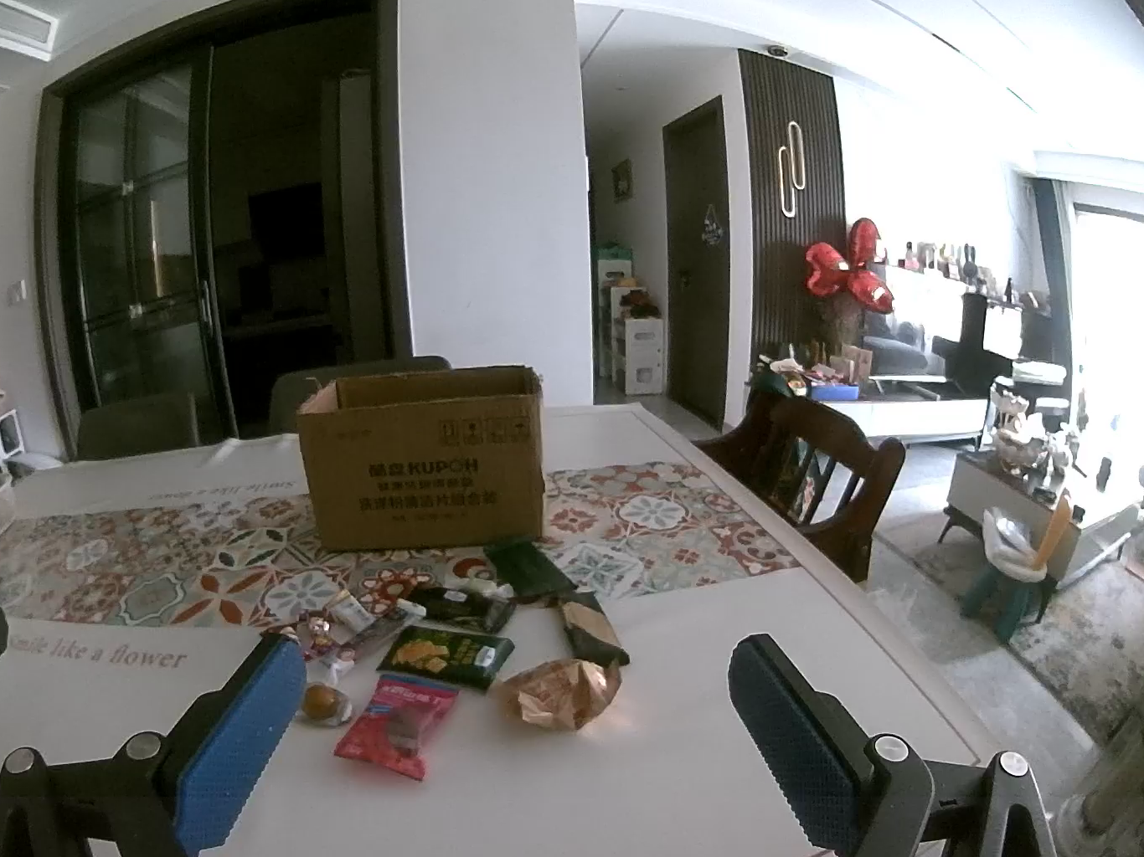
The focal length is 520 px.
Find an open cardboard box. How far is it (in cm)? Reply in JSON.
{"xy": [423, 459], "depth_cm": 46.7}
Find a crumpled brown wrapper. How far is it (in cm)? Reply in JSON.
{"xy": [563, 694], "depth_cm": 29.0}
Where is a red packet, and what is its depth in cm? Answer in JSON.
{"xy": [398, 715], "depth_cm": 29.0}
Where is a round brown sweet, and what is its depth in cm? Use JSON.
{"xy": [322, 702], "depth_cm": 30.7}
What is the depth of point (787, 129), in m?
2.023
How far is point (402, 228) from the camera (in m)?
1.454
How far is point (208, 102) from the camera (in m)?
1.241
